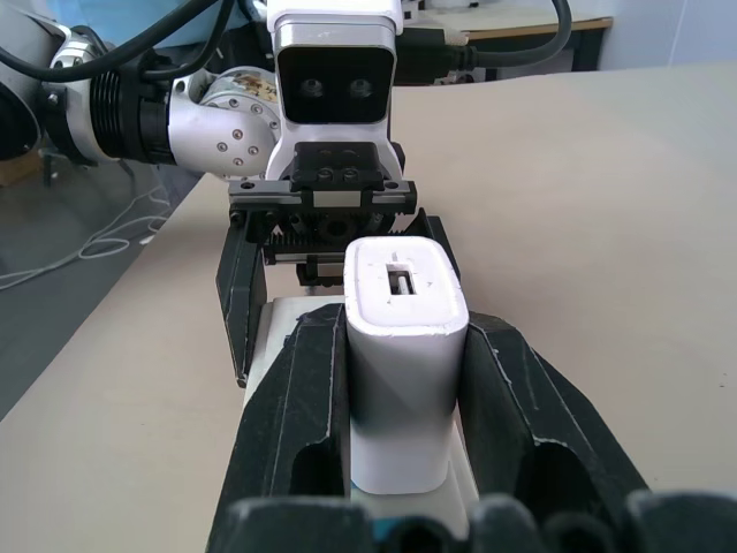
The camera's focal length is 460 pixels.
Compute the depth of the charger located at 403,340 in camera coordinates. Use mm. 79 mm.
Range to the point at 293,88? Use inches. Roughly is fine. 7 in.
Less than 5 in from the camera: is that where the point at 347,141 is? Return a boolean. False
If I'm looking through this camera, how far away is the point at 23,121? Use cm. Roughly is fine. 24 cm.
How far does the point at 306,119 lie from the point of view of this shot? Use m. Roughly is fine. 0.18 m.
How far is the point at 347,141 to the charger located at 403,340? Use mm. 134 mm.
